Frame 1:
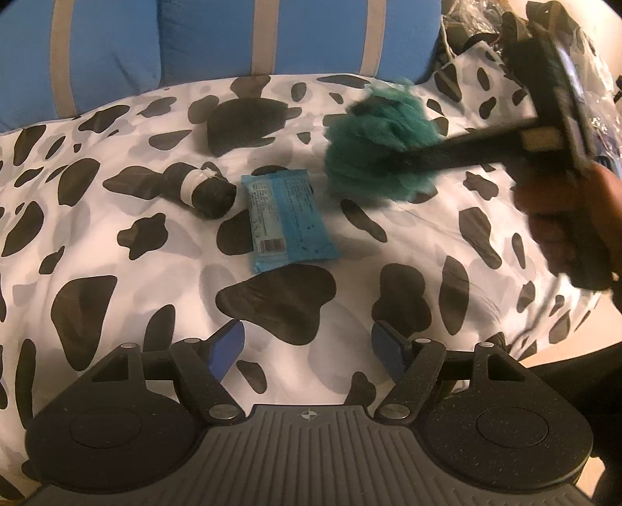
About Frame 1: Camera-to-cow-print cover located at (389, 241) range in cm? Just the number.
30.3
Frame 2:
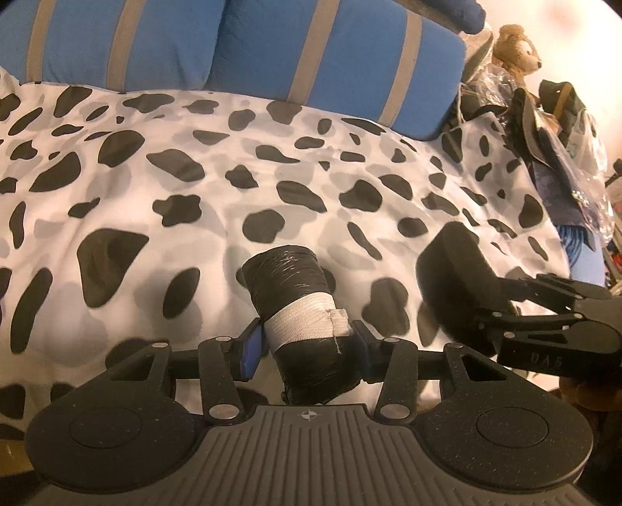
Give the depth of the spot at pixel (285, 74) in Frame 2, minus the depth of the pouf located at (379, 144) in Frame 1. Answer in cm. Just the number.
27.6
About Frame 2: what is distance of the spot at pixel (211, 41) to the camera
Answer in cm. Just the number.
43.8
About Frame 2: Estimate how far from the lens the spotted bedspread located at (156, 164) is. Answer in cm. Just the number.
33.1
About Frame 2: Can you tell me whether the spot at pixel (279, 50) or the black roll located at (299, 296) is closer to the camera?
black roll located at (299, 296)
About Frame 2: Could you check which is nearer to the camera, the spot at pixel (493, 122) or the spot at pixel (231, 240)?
spot at pixel (231, 240)
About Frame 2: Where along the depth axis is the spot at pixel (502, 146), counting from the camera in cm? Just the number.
57.7
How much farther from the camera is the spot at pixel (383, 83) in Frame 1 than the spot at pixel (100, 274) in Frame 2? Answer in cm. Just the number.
29.0
